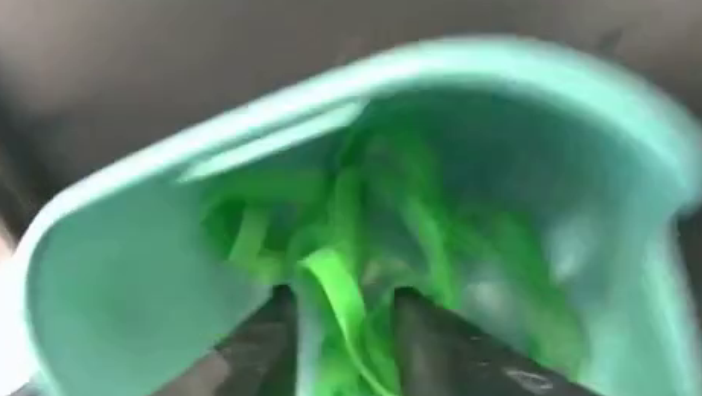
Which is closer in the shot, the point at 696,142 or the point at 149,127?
the point at 696,142

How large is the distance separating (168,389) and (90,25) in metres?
0.108

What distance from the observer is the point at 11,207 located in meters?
0.136

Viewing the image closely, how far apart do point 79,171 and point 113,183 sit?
0.083m

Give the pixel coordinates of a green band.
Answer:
(346, 302)

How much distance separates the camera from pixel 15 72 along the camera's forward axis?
0.138 m

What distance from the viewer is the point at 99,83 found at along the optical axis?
0.131 metres

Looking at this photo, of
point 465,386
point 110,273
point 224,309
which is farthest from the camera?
point 224,309

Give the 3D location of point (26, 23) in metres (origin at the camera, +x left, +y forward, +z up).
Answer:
(0.092, 0.132, 0.050)

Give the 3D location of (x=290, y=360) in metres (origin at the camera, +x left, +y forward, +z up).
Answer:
(0.010, 0.081, -0.027)

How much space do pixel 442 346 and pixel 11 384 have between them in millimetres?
145

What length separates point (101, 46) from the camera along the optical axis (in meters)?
0.128

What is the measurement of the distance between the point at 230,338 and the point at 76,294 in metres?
0.033

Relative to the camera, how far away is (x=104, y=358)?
0.091m

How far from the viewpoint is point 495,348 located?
7.7 centimetres

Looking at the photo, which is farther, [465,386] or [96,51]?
[96,51]

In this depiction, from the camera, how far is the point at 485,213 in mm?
102

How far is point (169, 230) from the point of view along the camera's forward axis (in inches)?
4.00
